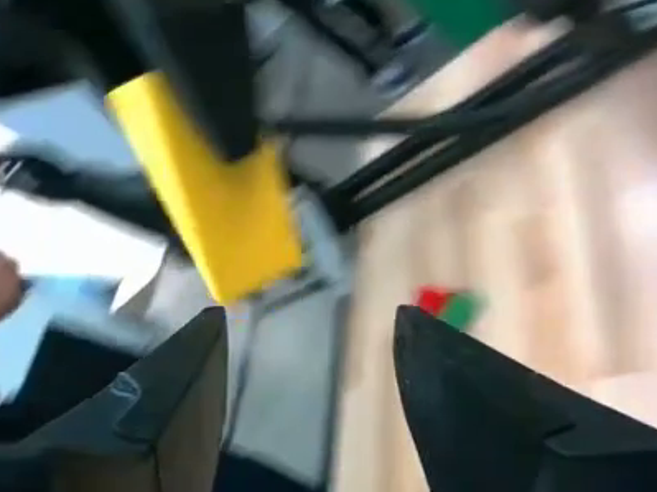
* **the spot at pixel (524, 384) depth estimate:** 7.5 centimetres.
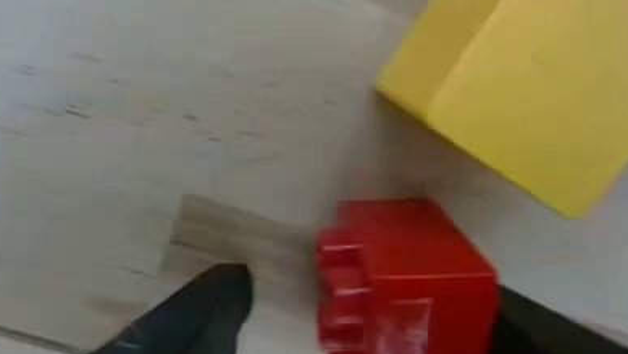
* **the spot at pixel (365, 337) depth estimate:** 7.8 centimetres.
